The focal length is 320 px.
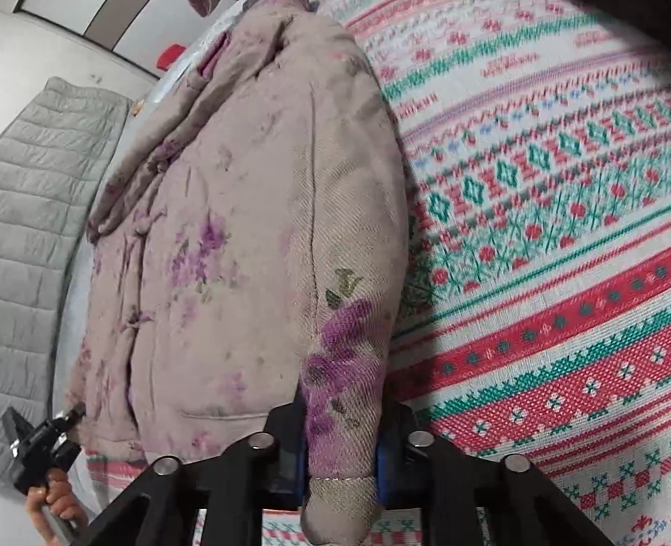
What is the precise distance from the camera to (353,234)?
0.388ft

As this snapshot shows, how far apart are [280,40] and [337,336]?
1.015ft

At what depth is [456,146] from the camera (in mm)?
150

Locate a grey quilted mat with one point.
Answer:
(7, 246)

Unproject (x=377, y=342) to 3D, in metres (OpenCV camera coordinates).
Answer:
(0.014, 0.023, 0.103)

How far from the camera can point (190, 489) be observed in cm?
5.8

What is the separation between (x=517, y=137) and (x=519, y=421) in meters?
0.132

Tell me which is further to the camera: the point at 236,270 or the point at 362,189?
the point at 236,270

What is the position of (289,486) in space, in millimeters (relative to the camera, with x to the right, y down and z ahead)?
(-12, 51, 64)

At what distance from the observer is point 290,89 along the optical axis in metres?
0.203

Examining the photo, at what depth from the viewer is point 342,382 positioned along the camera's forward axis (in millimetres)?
92

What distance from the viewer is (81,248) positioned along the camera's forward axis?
86.1 centimetres

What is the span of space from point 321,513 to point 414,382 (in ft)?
0.241

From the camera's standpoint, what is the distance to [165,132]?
33.9 cm

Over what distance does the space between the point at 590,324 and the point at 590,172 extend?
7.0 cm

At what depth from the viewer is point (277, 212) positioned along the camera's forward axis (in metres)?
0.165

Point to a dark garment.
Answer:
[648, 15]

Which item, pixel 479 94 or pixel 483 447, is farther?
pixel 479 94

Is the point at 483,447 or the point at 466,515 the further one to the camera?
the point at 483,447
